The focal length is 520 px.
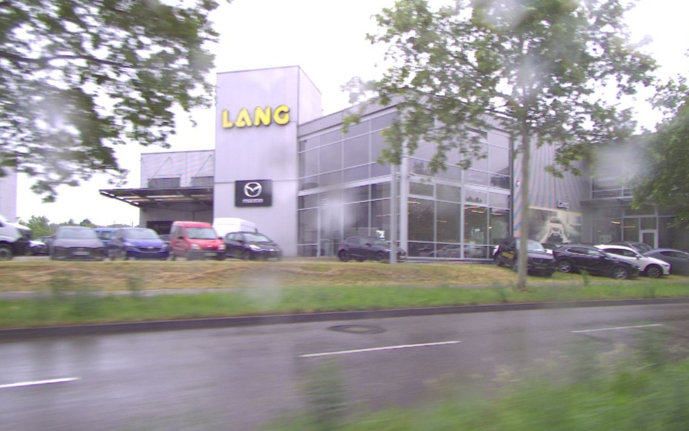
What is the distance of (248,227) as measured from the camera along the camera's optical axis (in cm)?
3483

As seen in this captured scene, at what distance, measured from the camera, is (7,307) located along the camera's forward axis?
334 inches

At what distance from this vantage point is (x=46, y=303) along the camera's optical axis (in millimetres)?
8914

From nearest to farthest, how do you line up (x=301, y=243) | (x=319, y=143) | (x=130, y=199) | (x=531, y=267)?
1. (x=531, y=267)
2. (x=319, y=143)
3. (x=301, y=243)
4. (x=130, y=199)

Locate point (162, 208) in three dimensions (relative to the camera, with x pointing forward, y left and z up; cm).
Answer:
(4764, 1694, 68)

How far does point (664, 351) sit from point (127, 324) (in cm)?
790

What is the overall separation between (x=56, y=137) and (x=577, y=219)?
132 feet

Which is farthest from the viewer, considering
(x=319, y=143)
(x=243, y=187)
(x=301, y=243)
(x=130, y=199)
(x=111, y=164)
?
(x=130, y=199)

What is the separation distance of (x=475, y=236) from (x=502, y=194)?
3.60 m

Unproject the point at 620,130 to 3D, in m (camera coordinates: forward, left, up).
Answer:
(18.01, -9.12, 2.67)

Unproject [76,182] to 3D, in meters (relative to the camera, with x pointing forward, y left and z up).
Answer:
(13.06, 6.89, 0.81)

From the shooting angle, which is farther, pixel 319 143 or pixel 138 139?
pixel 319 143

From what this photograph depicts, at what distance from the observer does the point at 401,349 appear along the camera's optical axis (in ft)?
25.3

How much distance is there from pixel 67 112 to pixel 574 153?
17046 millimetres

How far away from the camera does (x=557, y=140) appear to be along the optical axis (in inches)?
758

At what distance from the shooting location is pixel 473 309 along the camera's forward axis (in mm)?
12939

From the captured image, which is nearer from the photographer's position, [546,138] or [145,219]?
[546,138]

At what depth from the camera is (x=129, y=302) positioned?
10.0m

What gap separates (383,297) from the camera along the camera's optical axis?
1242 cm

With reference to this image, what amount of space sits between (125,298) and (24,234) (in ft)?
40.0

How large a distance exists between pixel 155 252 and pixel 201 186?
2255 cm

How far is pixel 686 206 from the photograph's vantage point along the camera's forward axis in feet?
89.0

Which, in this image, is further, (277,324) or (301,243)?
(301,243)
